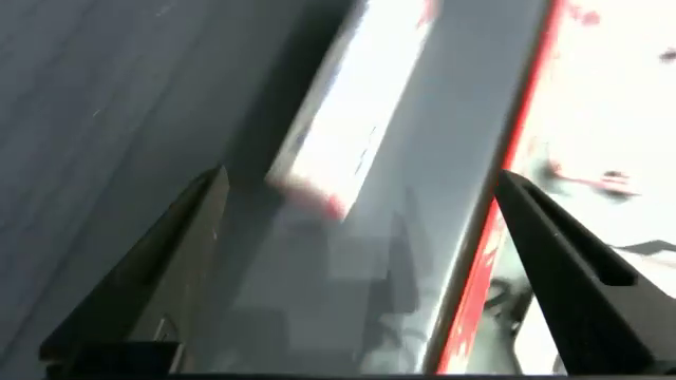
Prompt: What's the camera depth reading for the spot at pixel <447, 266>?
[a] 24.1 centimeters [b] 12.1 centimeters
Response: [a] 24.1 centimeters

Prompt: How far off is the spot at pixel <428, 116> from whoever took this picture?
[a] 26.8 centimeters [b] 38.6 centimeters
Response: [a] 26.8 centimeters

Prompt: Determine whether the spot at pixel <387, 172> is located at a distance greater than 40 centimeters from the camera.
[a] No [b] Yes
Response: [a] No

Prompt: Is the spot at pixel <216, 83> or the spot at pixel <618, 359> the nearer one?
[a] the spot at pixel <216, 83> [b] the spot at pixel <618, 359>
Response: [b] the spot at pixel <618, 359>

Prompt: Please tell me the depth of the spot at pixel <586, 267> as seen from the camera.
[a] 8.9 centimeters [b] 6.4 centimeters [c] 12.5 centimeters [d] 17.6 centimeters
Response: [a] 8.9 centimeters

